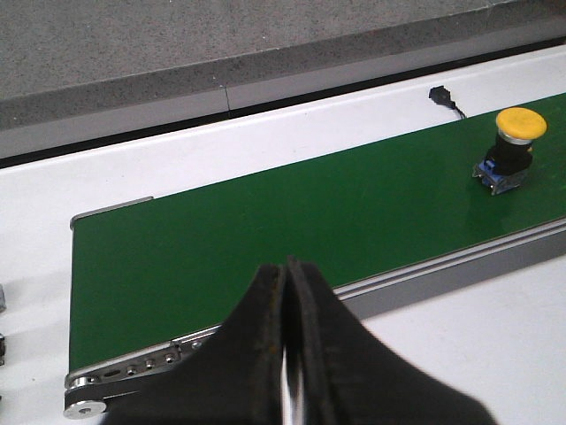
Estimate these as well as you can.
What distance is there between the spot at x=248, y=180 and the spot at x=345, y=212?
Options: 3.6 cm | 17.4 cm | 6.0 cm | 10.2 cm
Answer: 10.2 cm
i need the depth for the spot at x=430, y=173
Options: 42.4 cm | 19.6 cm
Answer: 42.4 cm
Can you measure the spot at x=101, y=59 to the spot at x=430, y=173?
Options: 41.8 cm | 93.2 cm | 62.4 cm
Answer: 41.8 cm
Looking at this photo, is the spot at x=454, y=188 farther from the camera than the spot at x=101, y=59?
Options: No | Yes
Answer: No
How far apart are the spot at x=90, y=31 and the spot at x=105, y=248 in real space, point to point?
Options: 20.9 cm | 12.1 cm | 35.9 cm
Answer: 35.9 cm
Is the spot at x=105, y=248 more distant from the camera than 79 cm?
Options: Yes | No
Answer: No
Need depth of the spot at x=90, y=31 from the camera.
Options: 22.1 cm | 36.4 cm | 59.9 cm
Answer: 59.9 cm
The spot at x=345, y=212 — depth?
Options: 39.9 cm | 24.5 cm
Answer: 39.9 cm
